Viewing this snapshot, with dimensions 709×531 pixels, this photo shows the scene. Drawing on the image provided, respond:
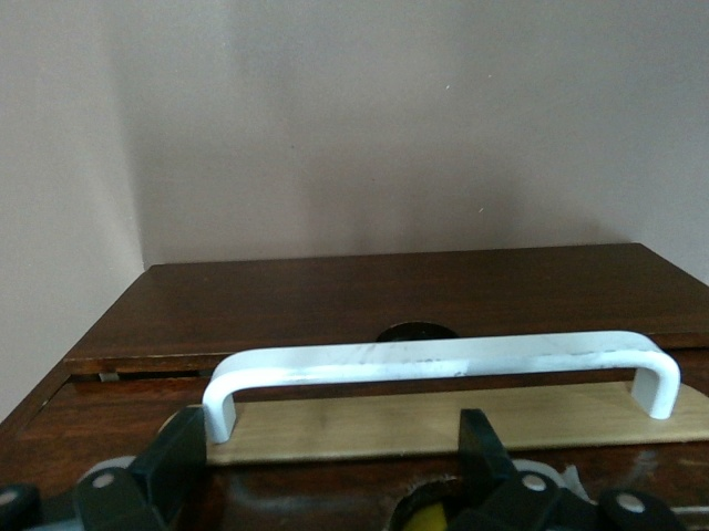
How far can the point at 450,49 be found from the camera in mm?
241

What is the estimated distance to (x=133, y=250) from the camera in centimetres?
28.9

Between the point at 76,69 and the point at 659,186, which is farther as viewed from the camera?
the point at 659,186

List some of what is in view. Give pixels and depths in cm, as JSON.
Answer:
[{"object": "white handle", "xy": [443, 360], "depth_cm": 13.5}, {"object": "pale wood strip", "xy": [443, 420], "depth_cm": 15.4}]

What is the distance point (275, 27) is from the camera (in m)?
0.234

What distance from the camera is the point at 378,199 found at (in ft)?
0.915

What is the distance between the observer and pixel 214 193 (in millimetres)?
274

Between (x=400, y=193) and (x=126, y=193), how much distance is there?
0.573ft

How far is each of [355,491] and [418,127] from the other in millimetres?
204

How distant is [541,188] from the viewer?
0.279m

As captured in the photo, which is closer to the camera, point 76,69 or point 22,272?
point 76,69

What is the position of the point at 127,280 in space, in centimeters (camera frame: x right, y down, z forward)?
(-16.1, 0.7, 29.8)

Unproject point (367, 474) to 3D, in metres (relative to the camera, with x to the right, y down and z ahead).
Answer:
(0.003, 0.066, 0.138)

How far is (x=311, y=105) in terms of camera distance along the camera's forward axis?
0.252 meters

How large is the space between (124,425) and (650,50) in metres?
0.330

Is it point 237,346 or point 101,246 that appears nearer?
point 237,346

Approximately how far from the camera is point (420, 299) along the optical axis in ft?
0.768

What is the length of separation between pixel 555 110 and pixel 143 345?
0.263 m
